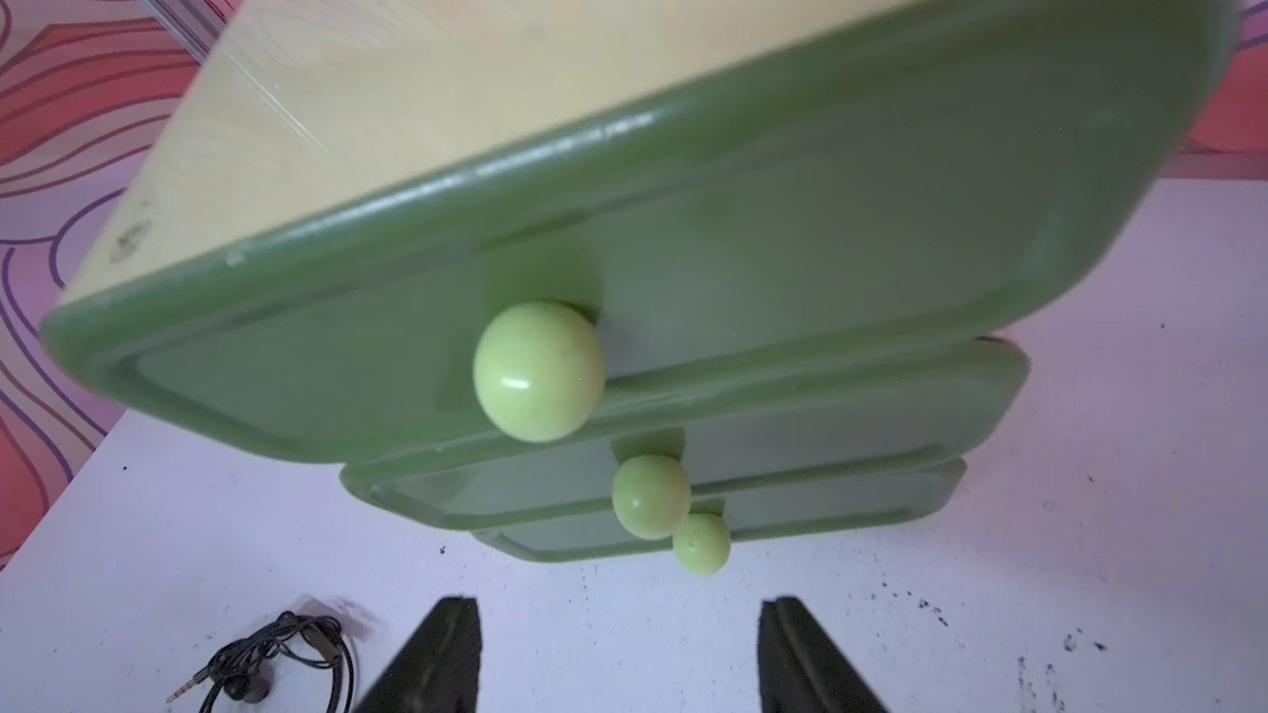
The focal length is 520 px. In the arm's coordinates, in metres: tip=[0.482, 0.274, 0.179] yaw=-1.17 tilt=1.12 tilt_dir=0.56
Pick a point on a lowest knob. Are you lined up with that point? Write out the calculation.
Lowest knob: at (701, 544)
Spot straight below the gripper: (748, 691)
Error right in the picture ≈ -0.005 m
Error up in the picture ≈ 0.044 m
Picture right, in the arm's axes = (cos(yaw), sin(yaw)) = (cos(-1.17), sin(-1.17)) = (0.390, -0.921)
Picture up, in the arm's axes = (-sin(yaw), cos(yaw)) = (0.921, 0.390)
Move = error right × picture right + error up × picture up = -0.005 × (0.390, -0.921) + 0.044 × (0.921, 0.390) = (0.039, 0.022) m
Target = tip + move = (0.482, 0.274) + (0.039, 0.022) = (0.521, 0.296) m
Distance to move = √(0.039² + 0.022²) = 0.045 m
Lined up (within 0.02 m)? 0.045 ≥ 0.02, so no
